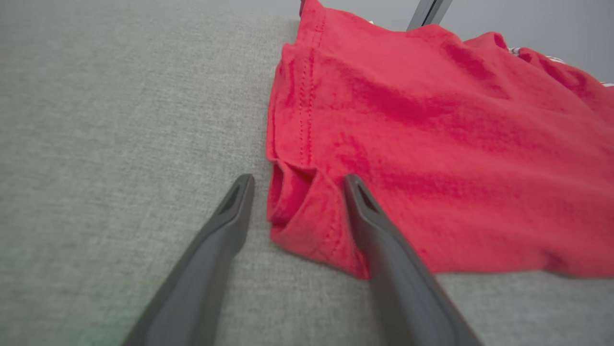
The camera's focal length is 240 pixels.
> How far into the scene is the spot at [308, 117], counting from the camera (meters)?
0.116 m
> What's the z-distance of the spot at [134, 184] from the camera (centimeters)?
8.5 cm
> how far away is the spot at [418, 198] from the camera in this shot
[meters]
0.101 m
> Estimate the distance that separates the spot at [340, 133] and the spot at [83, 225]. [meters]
0.104 m
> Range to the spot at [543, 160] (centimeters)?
11.9 cm
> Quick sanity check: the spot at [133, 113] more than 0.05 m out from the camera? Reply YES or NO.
YES
